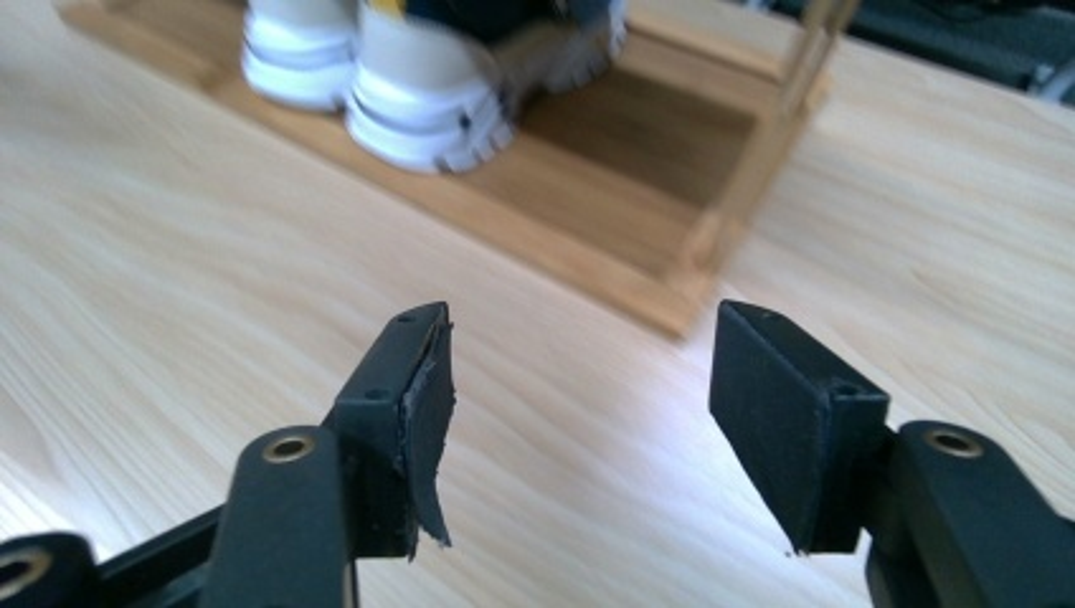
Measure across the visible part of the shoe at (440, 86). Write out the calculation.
True size ~ 13.4 cm
Edges: (351, 86), (576, 86)
Apparent size = 576 - 351 = 225 px
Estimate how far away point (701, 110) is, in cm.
33.0
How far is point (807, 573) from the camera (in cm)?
19.4
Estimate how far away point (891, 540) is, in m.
0.07
